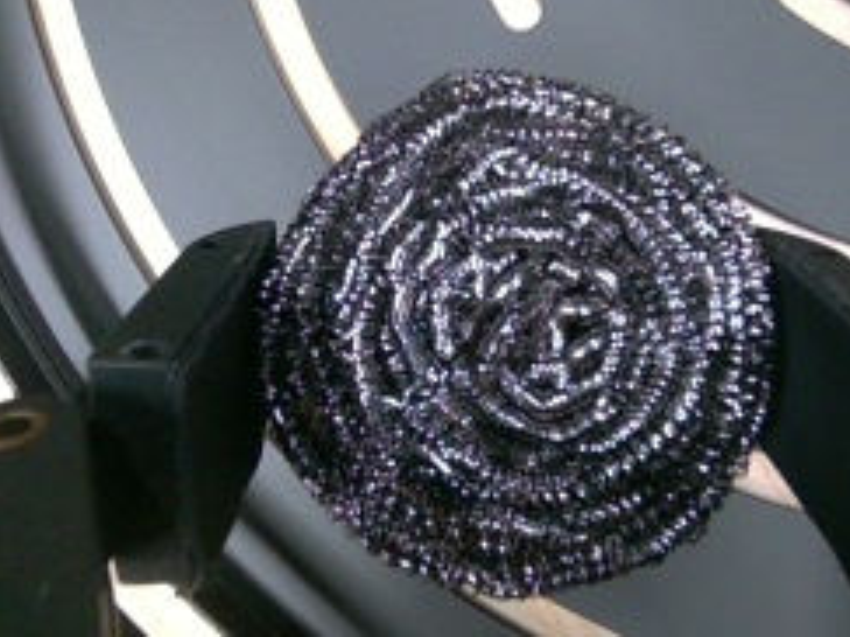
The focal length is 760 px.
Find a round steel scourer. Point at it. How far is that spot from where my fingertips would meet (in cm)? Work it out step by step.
Where the fingertips would meet: pixel (489, 261), depth ≈ 11.2 cm
Round steel scourer: pixel (519, 320), depth ≈ 6.8 cm
Forward = object depth − fingertip depth = 6.8 − 11.2 = -4.4 cm
Right of the fingertips ≈ -0.1 cm
Down from the fingertips ≈ 0.3 cm
Straight-line distance = √(forward² + right² + down²) = √((-4.4)² + (-0.1)² + 0.3²) = 4.4 cm
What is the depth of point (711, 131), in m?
0.137
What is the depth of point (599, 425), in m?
0.068
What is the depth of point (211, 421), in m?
0.070
